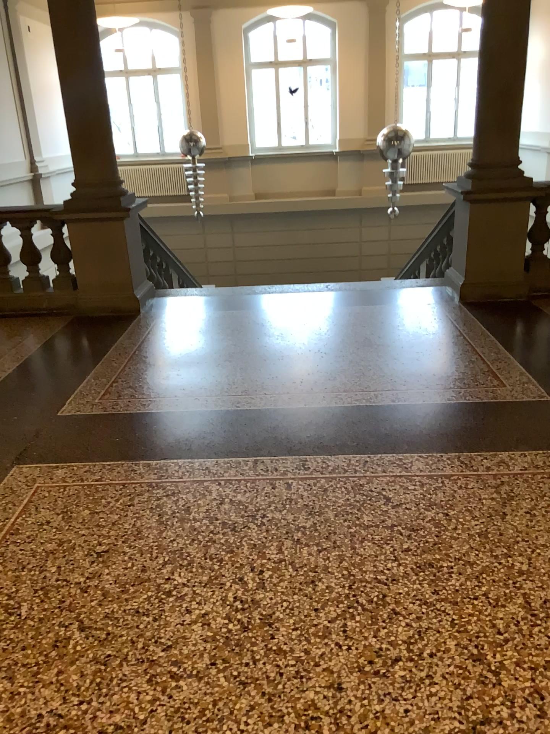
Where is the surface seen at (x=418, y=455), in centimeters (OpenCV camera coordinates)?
(67, 45, 283)

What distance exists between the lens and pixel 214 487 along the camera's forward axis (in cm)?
266

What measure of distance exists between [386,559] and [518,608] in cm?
45

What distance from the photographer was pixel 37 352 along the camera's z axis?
4.45 m

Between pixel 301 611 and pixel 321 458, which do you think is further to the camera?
pixel 321 458

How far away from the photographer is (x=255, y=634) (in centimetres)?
188

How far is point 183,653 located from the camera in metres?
1.82

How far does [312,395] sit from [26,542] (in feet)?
5.66

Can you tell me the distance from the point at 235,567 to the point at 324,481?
648 mm

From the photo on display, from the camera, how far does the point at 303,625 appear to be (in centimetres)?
191

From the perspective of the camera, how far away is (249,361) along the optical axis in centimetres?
407

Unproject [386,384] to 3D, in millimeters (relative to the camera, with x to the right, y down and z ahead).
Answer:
(672, 150, 3617)

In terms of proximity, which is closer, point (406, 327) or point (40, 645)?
point (40, 645)

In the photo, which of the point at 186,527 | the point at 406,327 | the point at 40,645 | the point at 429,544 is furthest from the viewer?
the point at 406,327

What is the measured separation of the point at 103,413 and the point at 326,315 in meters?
2.14

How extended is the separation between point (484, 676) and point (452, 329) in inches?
120

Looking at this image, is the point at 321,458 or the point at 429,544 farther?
the point at 321,458

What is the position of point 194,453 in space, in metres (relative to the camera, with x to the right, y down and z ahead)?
(-0.38, 0.45, 2.94)

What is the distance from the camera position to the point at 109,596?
81.2 inches

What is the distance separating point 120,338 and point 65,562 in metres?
2.66

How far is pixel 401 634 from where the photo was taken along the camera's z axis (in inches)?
73.0

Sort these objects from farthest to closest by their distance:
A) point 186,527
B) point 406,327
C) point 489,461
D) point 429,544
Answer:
1. point 406,327
2. point 489,461
3. point 186,527
4. point 429,544

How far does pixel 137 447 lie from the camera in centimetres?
303
